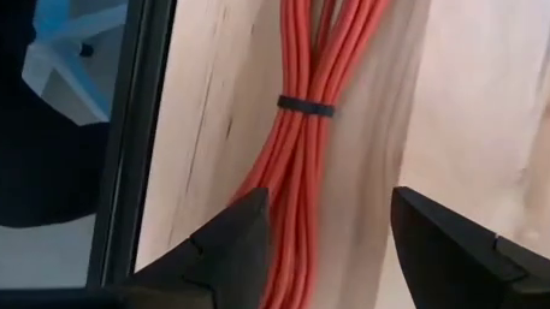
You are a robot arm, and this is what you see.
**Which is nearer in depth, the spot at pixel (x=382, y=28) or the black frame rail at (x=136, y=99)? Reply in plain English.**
Looks like the spot at pixel (x=382, y=28).

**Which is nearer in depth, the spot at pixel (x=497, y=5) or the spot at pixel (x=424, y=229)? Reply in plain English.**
Looks like the spot at pixel (x=424, y=229).

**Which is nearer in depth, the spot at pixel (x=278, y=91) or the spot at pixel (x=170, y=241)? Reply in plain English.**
Looks like the spot at pixel (x=278, y=91).

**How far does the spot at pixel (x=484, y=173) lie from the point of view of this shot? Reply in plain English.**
Somewhere near 4.7 inches.

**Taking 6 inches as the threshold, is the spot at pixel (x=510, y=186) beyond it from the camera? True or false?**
false

